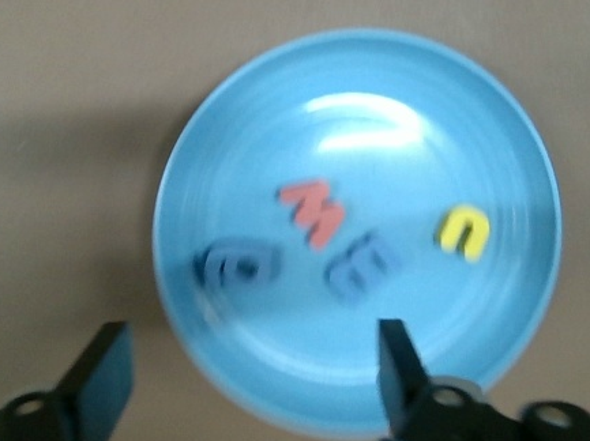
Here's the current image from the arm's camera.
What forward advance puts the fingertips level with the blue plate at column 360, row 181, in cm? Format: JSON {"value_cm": 10.8}
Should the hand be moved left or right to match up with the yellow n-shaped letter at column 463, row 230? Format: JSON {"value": "right"}
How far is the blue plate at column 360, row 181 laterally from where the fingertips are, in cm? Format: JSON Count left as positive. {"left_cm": -4.8}
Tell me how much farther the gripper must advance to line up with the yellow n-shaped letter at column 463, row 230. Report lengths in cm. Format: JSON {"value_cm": 10.7}
